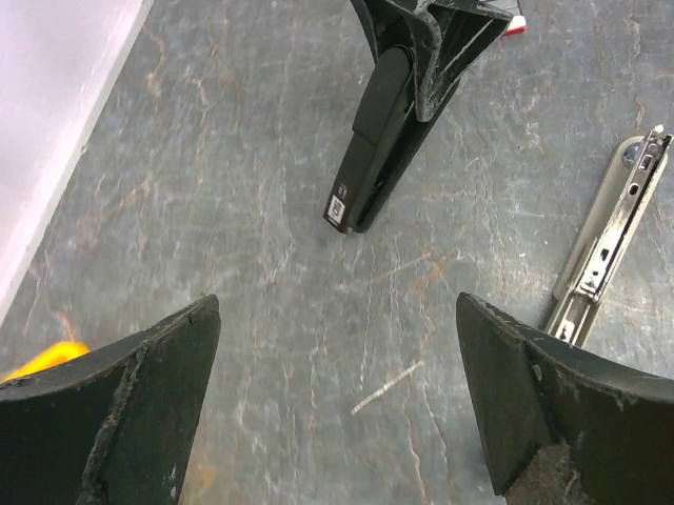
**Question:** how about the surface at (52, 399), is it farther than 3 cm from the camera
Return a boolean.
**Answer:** true

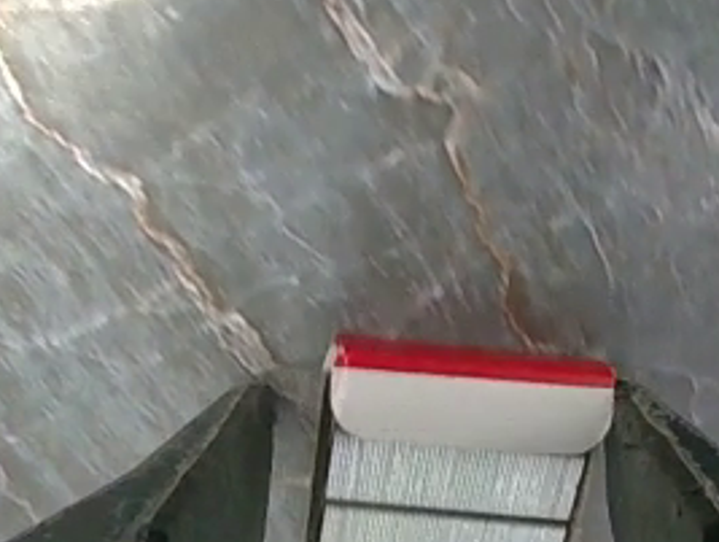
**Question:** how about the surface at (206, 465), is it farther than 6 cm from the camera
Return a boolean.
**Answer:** true

